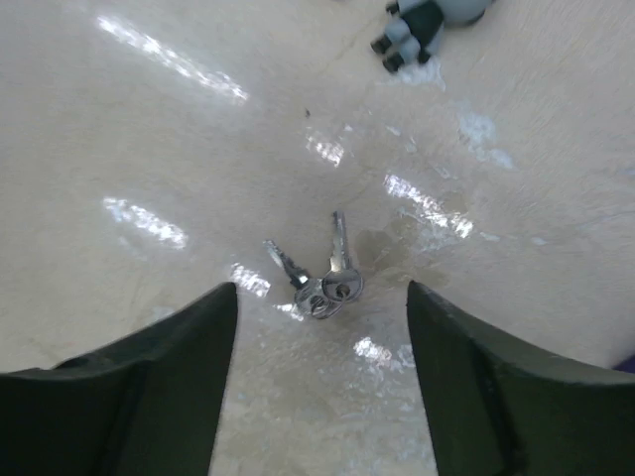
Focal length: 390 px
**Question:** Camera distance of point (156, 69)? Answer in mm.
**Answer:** 182 millimeters

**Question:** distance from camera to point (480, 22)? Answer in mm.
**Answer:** 170 millimeters

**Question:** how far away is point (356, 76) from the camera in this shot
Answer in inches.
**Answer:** 7.0 inches

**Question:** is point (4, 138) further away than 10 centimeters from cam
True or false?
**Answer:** True

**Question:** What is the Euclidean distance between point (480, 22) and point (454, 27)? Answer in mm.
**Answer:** 11 millimeters

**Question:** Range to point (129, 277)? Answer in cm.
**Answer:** 19.9 centimeters

